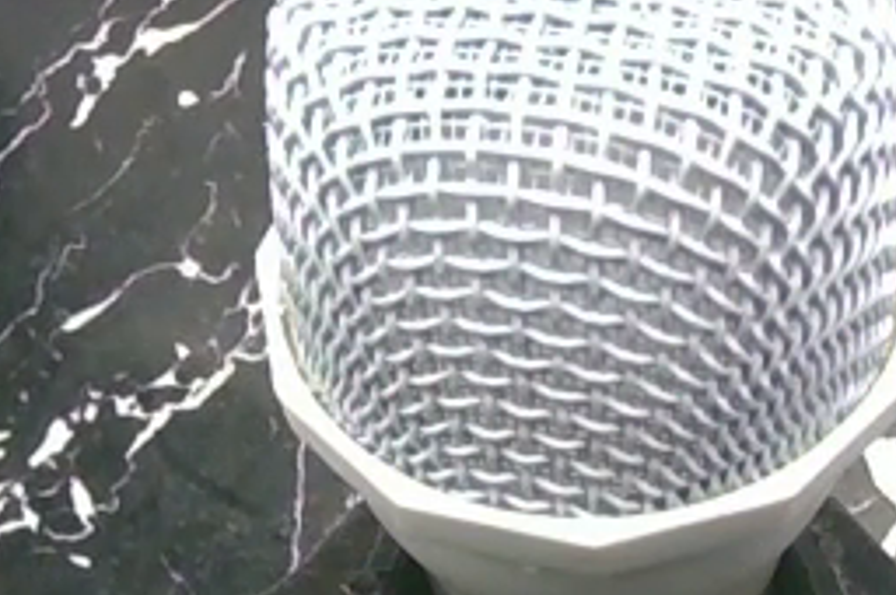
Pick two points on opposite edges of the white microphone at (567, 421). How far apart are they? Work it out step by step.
Real size ~ 4.1 cm
Opposite edges: (292, 421), (887, 421)
Size in the image = 887 - 292 = 595 px
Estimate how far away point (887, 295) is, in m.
0.093
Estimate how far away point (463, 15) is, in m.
0.079
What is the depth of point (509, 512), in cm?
8.8
